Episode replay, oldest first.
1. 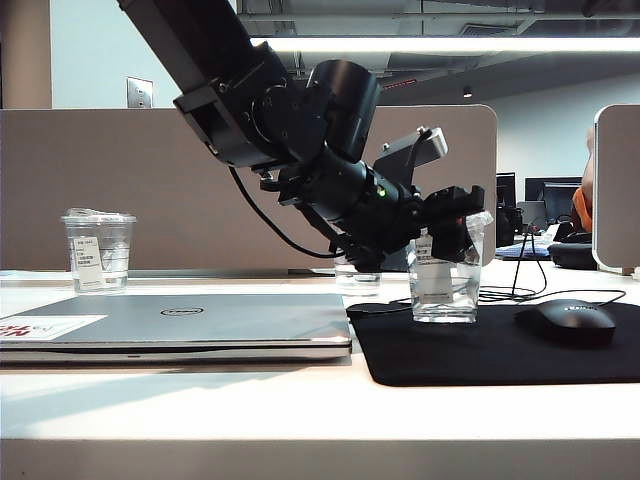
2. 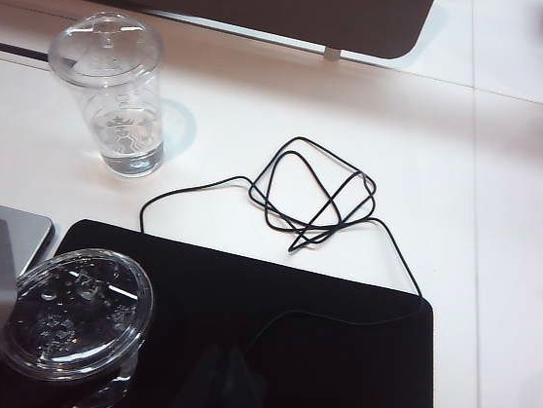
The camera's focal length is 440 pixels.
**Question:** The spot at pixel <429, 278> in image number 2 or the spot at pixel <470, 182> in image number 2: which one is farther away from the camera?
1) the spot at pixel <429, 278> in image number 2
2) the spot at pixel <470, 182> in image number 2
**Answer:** 2

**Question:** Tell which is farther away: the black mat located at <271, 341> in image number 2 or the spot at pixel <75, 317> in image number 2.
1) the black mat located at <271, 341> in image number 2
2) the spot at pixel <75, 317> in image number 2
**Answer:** 1

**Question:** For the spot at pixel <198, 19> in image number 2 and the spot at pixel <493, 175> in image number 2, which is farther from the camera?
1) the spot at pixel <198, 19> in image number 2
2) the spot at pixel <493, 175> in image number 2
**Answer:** 1

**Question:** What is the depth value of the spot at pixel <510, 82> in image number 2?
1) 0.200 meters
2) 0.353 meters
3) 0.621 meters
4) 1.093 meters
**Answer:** 3

